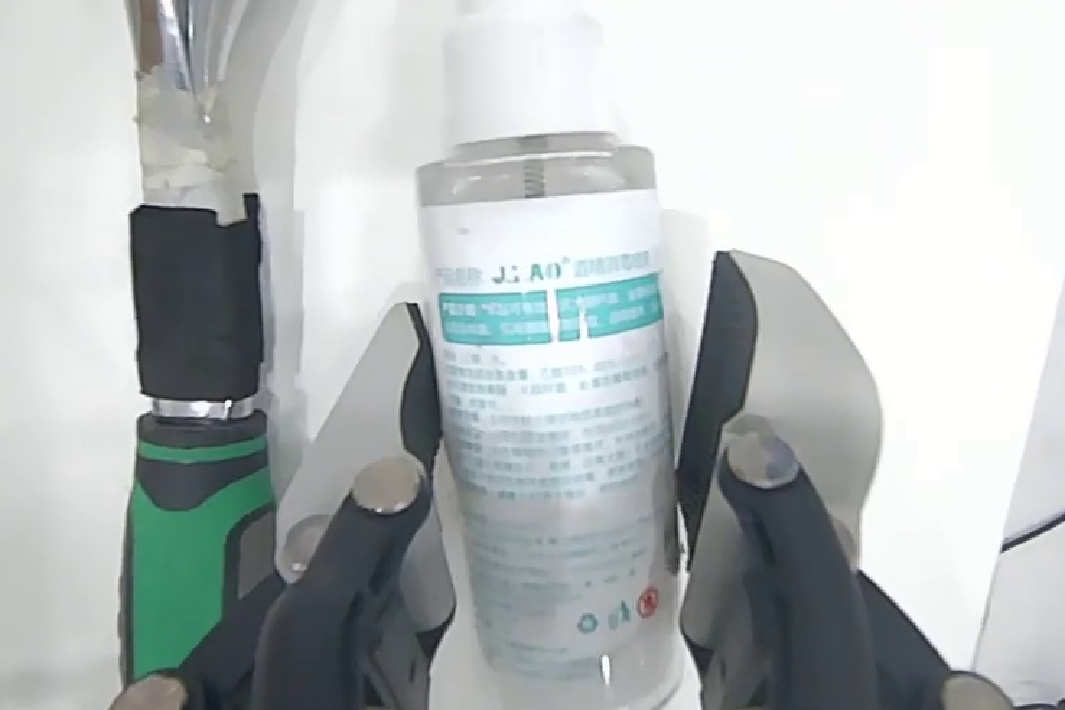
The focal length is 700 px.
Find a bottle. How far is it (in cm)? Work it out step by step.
Position in the image: (543, 217)
Edge pixels: (430, 302), (660, 284)
Size in pixels = sqrt((660 - 430)**2 + (302 - 284)**2) = 231 px
Real size ~ 3.3 cm
Depth = focal length * real size / size in pixels = 700 * 3.3 / 231 = 10.0 cm
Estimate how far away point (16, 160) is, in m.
0.129
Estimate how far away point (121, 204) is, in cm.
13.3
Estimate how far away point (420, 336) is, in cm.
11.1
